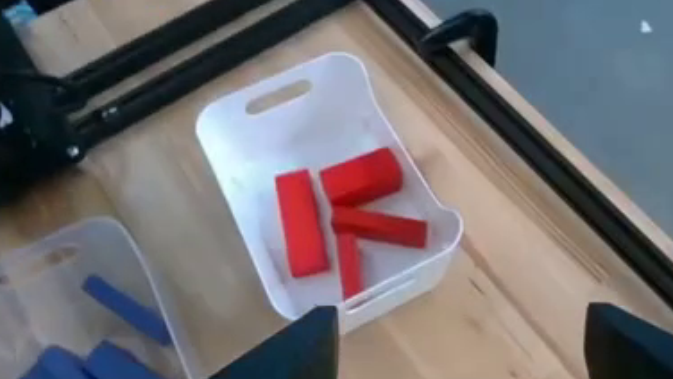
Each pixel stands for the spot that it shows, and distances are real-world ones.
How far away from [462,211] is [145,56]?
0.34m

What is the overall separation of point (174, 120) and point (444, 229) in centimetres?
28.0

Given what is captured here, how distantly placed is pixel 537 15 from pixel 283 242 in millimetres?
1530

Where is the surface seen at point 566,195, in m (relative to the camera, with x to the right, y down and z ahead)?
(0.195, 0.005, 0.473)

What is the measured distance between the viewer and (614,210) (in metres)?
0.45

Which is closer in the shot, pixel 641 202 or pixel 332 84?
pixel 332 84

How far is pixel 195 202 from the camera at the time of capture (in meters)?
0.52

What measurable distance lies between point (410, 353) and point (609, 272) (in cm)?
17.2

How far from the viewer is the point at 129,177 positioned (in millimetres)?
543

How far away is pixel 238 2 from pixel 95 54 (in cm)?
14.9

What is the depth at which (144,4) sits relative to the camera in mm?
643

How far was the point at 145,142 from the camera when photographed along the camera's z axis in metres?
0.56

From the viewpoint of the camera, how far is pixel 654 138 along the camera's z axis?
147.8 cm

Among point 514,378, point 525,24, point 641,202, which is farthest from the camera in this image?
point 525,24

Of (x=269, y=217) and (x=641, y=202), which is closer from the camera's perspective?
(x=269, y=217)

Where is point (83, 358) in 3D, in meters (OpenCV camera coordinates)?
(-0.190, 0.129, 0.460)

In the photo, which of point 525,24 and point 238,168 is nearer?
point 238,168

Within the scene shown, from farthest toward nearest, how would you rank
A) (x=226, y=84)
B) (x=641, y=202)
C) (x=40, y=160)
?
(x=641, y=202), (x=226, y=84), (x=40, y=160)

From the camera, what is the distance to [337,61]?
47.7 centimetres

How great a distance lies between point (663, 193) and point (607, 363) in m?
1.53

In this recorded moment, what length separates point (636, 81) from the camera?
5.182 feet

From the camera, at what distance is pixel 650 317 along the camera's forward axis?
41.6cm

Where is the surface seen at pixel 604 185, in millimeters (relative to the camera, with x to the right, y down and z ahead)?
(227, -4, 470)
